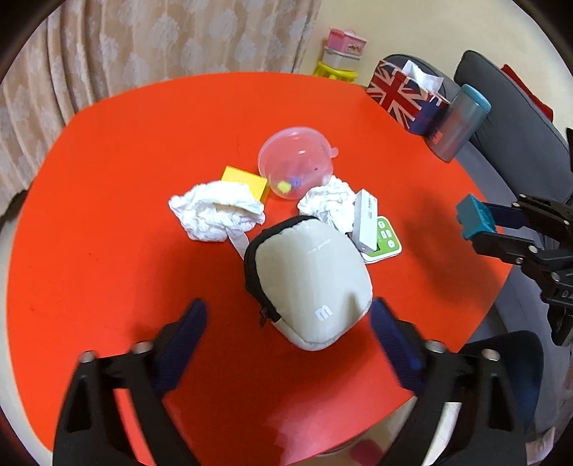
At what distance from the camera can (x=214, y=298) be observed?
0.134 metres

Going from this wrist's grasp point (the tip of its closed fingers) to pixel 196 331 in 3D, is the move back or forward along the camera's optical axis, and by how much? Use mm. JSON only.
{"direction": "back", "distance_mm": 37}

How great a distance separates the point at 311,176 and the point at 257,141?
3.81 inches

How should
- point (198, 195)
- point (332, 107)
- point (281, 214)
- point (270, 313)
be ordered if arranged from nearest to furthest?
1. point (270, 313)
2. point (198, 195)
3. point (281, 214)
4. point (332, 107)

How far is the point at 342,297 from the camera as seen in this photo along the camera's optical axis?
12.8cm

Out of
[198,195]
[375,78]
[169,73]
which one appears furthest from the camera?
[169,73]

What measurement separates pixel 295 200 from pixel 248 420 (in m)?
0.171

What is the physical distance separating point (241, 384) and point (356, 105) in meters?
0.437

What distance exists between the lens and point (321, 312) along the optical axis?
117 millimetres

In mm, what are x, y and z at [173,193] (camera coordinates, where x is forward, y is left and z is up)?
(166, 98, 42)

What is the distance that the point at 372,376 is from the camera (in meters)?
0.126

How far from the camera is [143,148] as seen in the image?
18.5cm

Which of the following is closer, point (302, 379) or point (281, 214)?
point (302, 379)

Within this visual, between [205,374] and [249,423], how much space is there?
0.135 feet

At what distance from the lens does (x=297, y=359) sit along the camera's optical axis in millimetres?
125

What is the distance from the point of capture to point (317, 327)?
0.113 meters

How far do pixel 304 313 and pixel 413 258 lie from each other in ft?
0.437

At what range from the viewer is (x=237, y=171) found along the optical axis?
14.4cm

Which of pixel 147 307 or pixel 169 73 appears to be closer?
pixel 147 307

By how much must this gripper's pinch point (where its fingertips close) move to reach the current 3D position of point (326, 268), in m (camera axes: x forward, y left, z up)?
(0.001, -0.023, 0.019)

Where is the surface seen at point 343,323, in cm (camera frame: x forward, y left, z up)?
(12.2, -3.3, -4.8)

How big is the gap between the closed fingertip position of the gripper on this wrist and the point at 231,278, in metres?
0.041

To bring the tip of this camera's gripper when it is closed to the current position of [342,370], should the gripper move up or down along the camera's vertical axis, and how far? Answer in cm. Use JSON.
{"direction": "down", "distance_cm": 4.9}

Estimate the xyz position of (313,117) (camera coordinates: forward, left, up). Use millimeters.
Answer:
(272, -34, 175)

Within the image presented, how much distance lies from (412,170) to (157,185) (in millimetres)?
310

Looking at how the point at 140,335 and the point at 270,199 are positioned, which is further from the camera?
the point at 270,199

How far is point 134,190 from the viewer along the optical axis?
6.24 inches
